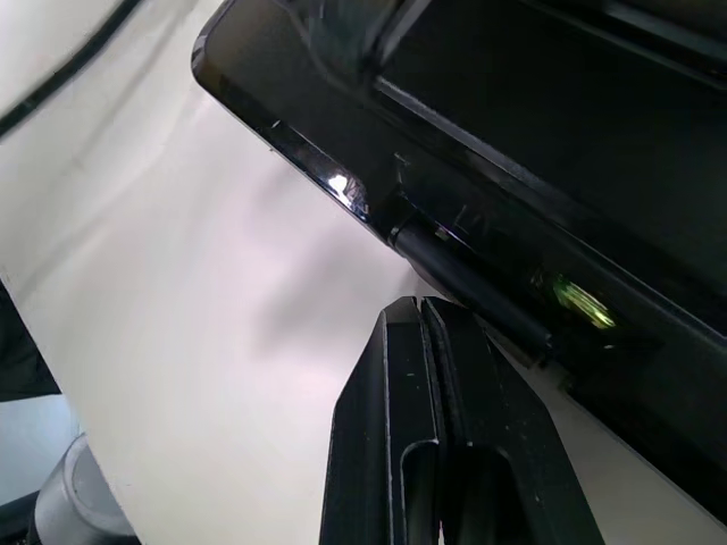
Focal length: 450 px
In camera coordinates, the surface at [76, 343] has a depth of 15.3cm.
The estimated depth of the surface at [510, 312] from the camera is 7.7cm.
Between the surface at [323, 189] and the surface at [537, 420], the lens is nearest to the surface at [537, 420].
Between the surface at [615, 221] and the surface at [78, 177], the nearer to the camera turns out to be the surface at [615, 221].
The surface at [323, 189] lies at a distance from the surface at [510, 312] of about 4.2cm.
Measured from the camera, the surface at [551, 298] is 7.4cm away.
